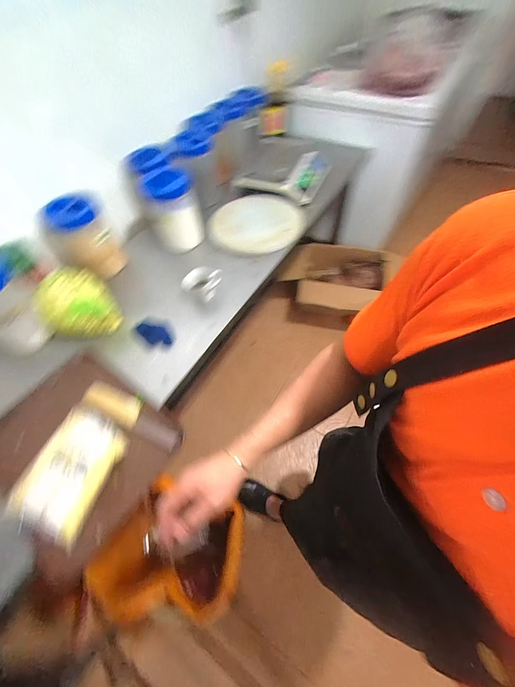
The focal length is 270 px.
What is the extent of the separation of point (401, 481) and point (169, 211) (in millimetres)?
1023

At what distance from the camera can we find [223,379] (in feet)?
5.416

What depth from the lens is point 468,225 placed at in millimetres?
206

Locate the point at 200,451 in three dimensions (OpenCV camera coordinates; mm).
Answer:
(-327, 618, 1516)

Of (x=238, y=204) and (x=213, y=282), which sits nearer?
(x=213, y=282)

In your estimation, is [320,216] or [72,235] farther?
[320,216]

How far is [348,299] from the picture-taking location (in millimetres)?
1534

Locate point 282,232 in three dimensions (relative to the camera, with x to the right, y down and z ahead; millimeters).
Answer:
(99, -440, 1052)

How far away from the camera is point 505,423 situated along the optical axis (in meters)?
0.163

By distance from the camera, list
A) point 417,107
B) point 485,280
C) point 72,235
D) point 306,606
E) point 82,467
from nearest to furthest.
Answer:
point 485,280 < point 82,467 < point 72,235 < point 306,606 < point 417,107

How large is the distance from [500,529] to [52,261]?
1161 mm

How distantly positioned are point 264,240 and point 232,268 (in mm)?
163

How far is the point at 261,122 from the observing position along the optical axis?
1.503m

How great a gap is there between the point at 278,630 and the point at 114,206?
175.8 centimetres

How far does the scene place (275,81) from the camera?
1.609 meters

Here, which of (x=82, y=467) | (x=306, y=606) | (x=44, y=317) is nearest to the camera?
(x=82, y=467)

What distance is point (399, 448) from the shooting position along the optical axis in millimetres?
246

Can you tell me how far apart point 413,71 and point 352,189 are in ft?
1.923

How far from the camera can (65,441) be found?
0.603 meters

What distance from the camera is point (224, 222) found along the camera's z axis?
102.8cm

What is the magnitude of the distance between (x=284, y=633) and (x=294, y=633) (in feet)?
0.131

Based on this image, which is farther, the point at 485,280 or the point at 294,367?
the point at 294,367

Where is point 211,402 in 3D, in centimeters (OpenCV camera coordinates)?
(-28.0, 36.2, 161.9)
